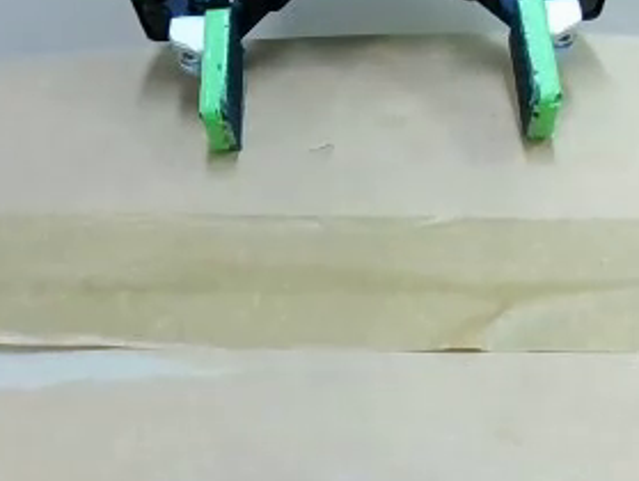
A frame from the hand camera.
Prompt: Does point (1, 390) or point (507, 211) sit farther from the camera? Tell me briefly.
Response: The farther one is point (507, 211).

Prompt: How far is point (507, 211) to point (1, 390)? Report lengths in centimeters. Tell me briefly.
Response: Just about 14.2 centimeters.

Prompt: Depth to point (454, 347), please. Report lengths in centimeters. Tell me briefly.
Response: Close to 19.2 centimeters.

Prompt: what depth is point (241, 436) at
Report lengths in centimeters. Tell me briefly.
Response: Somewhere near 17.5 centimeters.

Prompt: How far does point (301, 434) lie from the point of view of this shot? Report lengths in centimeters. Tell me briefly.
Response: 17.6 centimeters or so.

